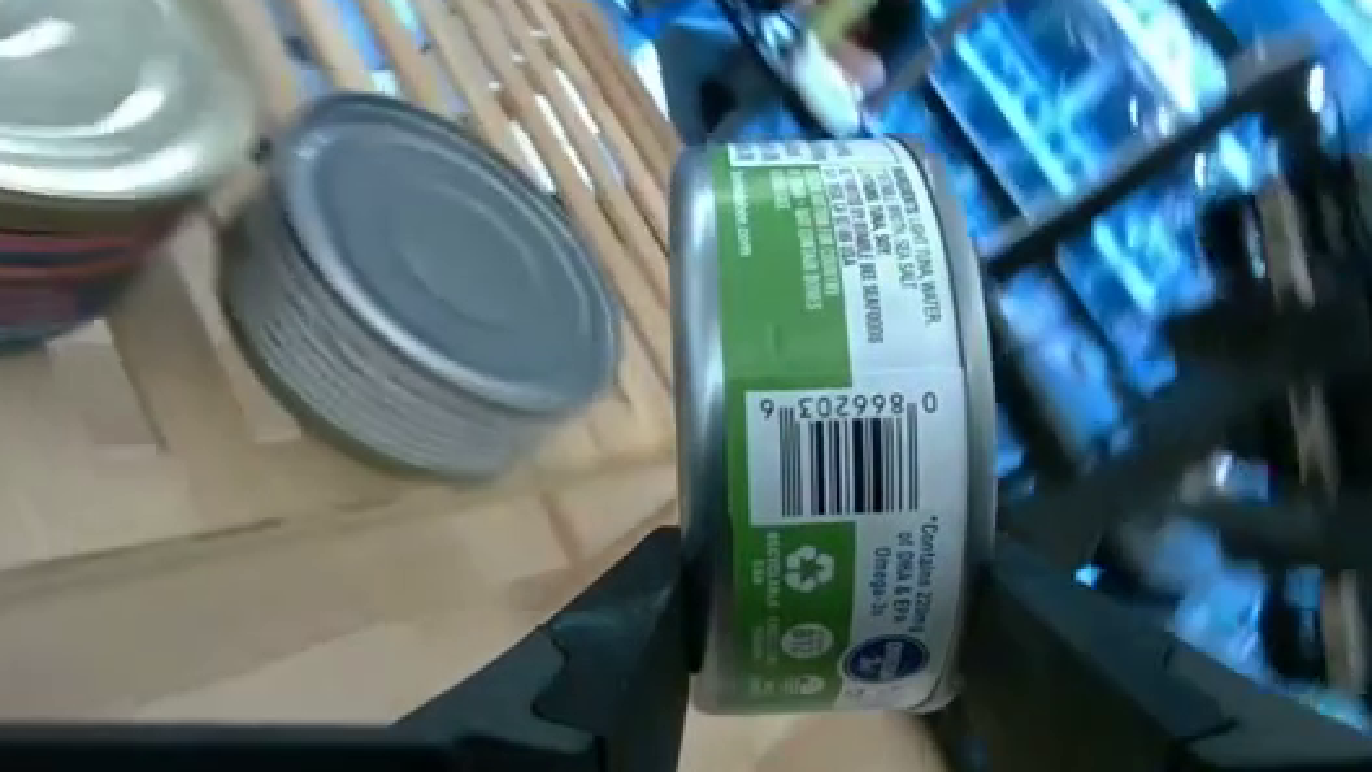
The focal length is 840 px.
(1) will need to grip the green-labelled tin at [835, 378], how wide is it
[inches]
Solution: Approximately 1.3 in.
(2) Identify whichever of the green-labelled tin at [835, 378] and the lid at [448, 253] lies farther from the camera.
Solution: The lid.
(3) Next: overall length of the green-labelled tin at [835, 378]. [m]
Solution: Approximately 0.069 m.
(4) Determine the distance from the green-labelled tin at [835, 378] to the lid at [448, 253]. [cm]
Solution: Approximately 11.7 cm.
